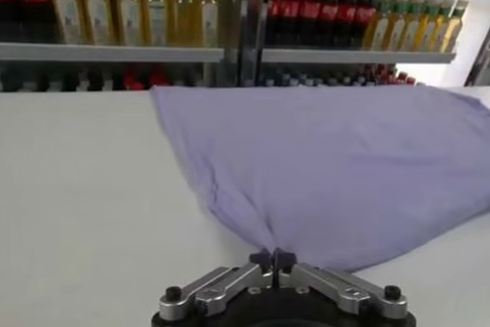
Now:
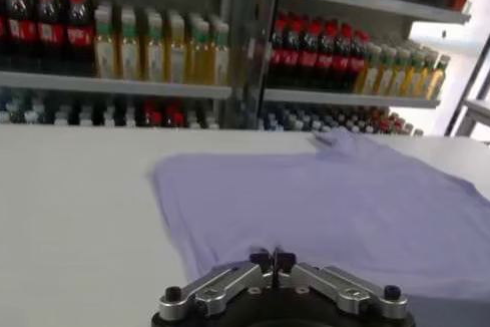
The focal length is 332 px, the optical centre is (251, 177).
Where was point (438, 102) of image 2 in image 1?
[453, 56]
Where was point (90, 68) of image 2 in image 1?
[51, 31]
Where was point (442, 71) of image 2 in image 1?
[458, 19]
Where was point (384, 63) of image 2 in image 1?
[395, 12]
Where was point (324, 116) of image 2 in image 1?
[328, 79]
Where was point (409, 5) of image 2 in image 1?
out of view
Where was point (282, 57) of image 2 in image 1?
[280, 9]
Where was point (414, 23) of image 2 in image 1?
out of view
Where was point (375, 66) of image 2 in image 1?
[385, 16]
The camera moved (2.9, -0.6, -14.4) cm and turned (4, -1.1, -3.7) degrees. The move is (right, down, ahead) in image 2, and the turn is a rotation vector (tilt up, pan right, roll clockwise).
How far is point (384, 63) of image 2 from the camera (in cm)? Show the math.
In image 1: (395, 12)
Lens distortion: small
Without the rotation = (395, 12) rotated by (-4, 1.1, 3.7) degrees = (408, 48)
Disparity in x = 408 - 384 = 24 px
Pixels from centre = 408 - 251 = 157 px
Depth = (focal length * move right - pixels from centre * move ahead) / disparity = (332 * 2.9 - 157 * (-14.4)) / 24 = (962.8 - (-2260.8)) / 24 = 3223.6 / 24 = 134.3 cm
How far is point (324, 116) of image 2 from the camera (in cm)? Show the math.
In image 1: (328, 79)
Lens distortion: small
Without the rotation = (328, 79) rotated by (-4, 1.1, 3.7) degrees = (339, 109)
Disparity in x = 339 - 324 = 15 px
Pixels from centre = 339 - 251 = 88 px
Depth = (focal length * move right - pixels from centre * move ahead) / disparity = (332 * 2.9 - 88 * (-14.4)) / 15 = (962.8 - (-1267.2)) / 15 = 2230 / 15 = 148.7 cm
